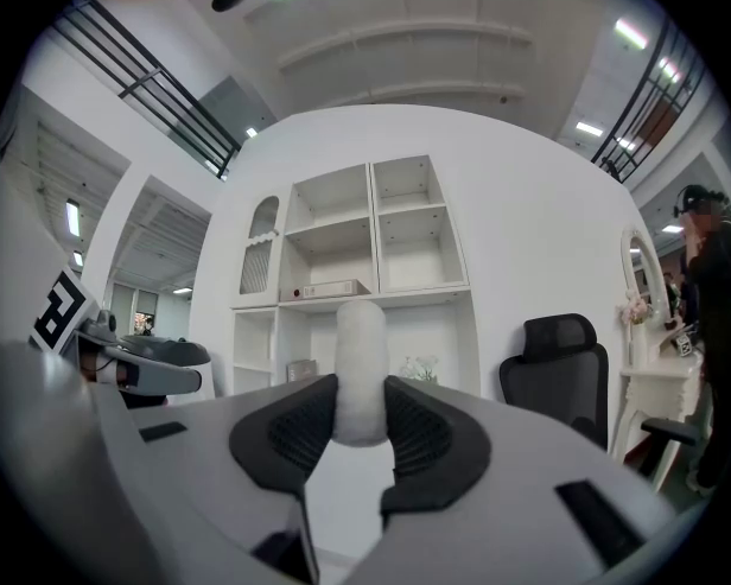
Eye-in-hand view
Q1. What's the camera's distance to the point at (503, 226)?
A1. 29.8 inches.

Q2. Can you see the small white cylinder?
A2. Yes.

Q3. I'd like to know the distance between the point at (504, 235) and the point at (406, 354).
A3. 30.0 inches.

